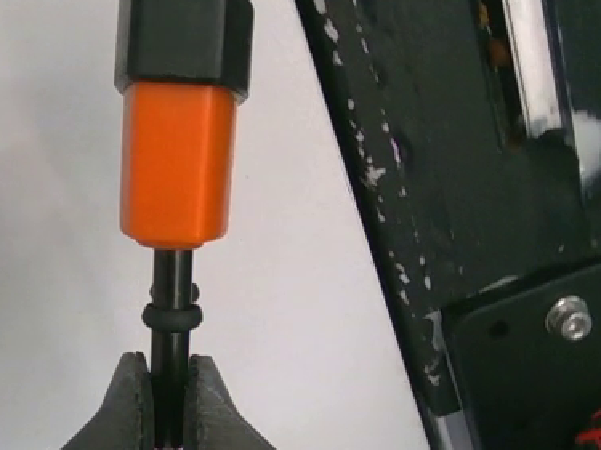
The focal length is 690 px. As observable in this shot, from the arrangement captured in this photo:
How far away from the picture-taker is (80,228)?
20.3 cm

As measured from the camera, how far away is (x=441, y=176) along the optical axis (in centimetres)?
22.1

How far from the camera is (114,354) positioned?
21.9cm

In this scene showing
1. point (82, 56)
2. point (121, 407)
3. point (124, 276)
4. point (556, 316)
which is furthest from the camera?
point (556, 316)

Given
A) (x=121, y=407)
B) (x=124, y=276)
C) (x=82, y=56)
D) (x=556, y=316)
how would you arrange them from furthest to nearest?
(x=556, y=316)
(x=124, y=276)
(x=82, y=56)
(x=121, y=407)

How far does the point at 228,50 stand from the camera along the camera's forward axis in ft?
0.360

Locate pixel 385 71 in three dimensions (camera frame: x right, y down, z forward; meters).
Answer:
(0.023, -0.043, 0.207)

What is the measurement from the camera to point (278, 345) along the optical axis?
23.0cm

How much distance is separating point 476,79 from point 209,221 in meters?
0.126

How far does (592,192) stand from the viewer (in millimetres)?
230

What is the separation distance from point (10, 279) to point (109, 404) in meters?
0.114

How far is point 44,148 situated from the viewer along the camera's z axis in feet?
0.633

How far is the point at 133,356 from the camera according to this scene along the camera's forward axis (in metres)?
0.139

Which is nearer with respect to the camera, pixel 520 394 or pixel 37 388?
pixel 37 388

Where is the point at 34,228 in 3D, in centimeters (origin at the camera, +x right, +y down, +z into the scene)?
(-8.1, 0.1, 20.0)

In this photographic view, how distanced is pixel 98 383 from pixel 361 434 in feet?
0.316

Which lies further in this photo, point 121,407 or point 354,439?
point 354,439

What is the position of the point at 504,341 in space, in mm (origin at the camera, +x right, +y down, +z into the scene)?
(66, 39, 241)

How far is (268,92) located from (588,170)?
0.332 feet

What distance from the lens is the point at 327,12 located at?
0.198 m

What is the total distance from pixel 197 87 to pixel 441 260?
0.457 feet

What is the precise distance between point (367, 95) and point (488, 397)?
0.375ft
